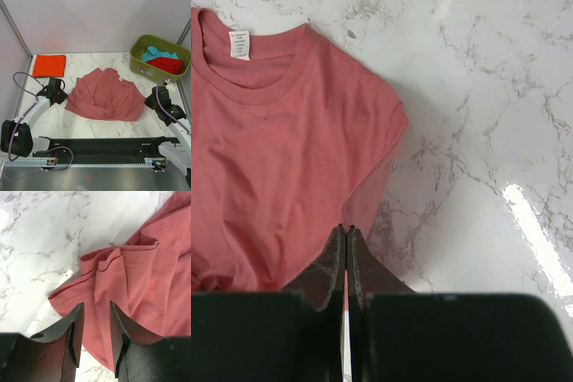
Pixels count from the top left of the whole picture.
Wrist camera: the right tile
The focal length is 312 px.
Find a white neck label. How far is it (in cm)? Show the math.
Pixel: (239, 44)
Endpoints: (239, 30), (239, 59)
Apparent size = 59 - 30 = 29 px
Physical size: about 3.5 cm
Depth = focal length * physical size / apparent size = 312 * 3.5 / 29 = 37.7 cm
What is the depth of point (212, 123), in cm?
39.9
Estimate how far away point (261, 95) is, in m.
0.368
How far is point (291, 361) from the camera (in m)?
0.034
